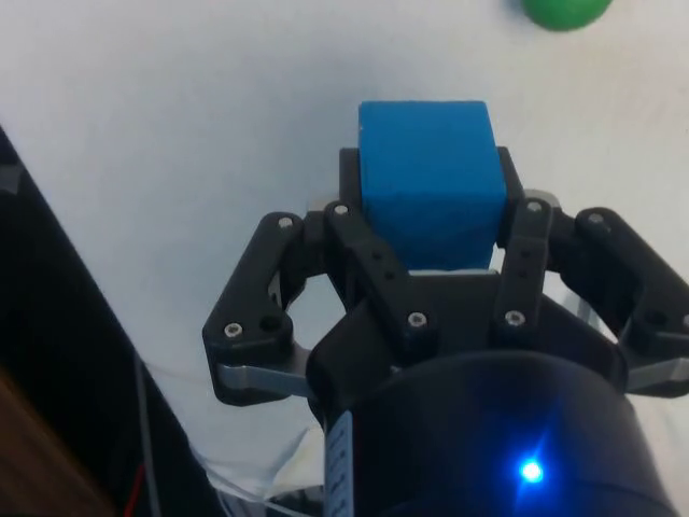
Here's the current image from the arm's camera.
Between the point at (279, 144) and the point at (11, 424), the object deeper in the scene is the point at (11, 424).
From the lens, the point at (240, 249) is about 48.5 centimetres away.
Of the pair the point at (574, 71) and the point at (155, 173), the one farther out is the point at (155, 173).
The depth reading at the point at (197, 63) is 37.8 centimetres.
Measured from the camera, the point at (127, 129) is 41.8 centimetres away.
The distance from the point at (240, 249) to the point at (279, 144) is 10.3 centimetres.
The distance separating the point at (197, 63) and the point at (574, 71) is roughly 21.0 centimetres.
